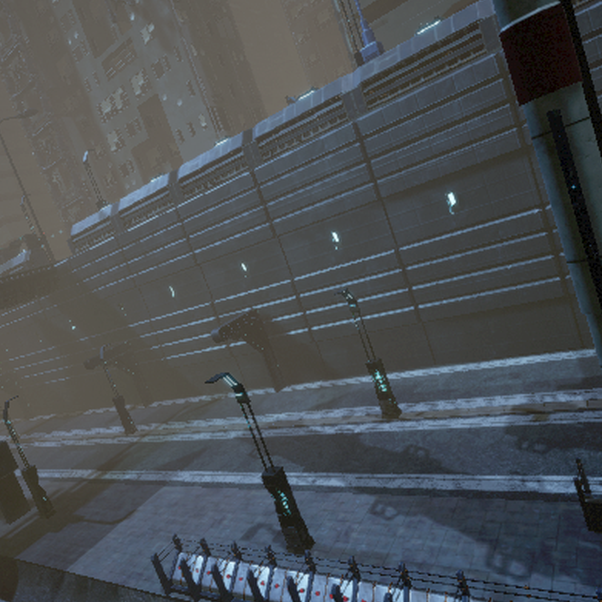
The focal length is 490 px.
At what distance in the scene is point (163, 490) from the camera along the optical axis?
20556mm

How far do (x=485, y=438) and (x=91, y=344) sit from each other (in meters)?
30.1

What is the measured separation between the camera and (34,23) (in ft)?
159

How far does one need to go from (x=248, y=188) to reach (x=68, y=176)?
34905 millimetres

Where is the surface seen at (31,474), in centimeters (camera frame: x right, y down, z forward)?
(-1217, 783, 2134)

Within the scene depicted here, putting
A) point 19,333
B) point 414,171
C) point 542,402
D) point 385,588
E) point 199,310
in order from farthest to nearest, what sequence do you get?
point 19,333, point 199,310, point 414,171, point 542,402, point 385,588

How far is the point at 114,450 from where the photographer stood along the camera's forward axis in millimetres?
27788

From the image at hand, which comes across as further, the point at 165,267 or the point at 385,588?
the point at 165,267

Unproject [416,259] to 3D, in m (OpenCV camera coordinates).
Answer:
(5.08, -1.86, 22.50)

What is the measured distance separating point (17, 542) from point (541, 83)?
79.8 ft

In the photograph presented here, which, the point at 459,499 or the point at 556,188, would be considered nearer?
the point at 556,188

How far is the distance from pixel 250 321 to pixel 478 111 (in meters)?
14.8

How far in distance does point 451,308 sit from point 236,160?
13.4m

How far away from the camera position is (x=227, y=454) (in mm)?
21961

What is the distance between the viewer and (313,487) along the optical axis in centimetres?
1697

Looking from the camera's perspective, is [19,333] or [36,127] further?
[36,127]

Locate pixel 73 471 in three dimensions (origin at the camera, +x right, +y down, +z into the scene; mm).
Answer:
(-12764, 9525, 26598)

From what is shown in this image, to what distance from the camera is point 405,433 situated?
18557 mm

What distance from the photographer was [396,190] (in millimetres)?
21948

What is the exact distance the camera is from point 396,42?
31.0 metres

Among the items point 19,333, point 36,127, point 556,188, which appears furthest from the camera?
point 36,127

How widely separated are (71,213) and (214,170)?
1382 inches

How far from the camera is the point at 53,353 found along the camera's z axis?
40007mm
